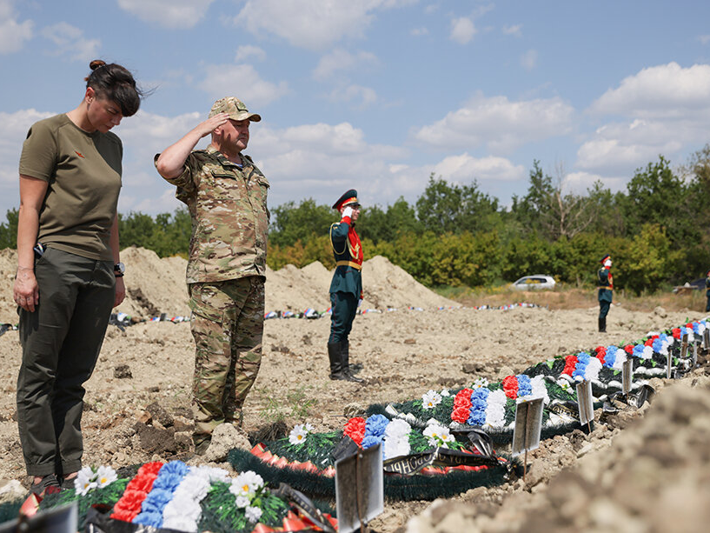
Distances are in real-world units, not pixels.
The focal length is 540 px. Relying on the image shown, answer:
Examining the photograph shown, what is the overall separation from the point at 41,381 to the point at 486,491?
2127mm

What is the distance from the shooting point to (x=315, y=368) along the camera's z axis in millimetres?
7102

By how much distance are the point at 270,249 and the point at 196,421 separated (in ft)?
94.4

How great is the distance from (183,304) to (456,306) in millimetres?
10236

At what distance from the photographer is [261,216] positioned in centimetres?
337

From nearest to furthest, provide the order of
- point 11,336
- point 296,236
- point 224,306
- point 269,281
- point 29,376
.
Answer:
point 29,376
point 224,306
point 11,336
point 269,281
point 296,236

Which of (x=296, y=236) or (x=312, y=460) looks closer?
(x=312, y=460)

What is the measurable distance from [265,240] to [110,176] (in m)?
0.97

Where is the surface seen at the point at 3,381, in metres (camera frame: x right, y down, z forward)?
(-3.82, 1.25, 5.85)

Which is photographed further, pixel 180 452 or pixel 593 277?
pixel 593 277

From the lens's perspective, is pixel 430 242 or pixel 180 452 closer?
pixel 180 452

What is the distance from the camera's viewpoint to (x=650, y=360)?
16.2 feet

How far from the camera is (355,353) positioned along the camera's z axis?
8.47 m

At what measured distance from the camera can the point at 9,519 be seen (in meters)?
1.86

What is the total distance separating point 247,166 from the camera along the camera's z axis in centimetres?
342

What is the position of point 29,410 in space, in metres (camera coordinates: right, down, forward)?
(-1.48, 0.66, 2.44)

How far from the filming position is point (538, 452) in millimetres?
2987

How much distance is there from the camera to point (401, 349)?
28.4 feet

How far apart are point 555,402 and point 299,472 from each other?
192 centimetres

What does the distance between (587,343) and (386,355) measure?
340 cm

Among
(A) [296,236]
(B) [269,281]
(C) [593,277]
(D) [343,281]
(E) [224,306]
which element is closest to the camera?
(E) [224,306]

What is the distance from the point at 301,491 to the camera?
7.86 feet

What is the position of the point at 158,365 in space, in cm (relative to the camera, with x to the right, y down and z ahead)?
(-247, 125, 679)
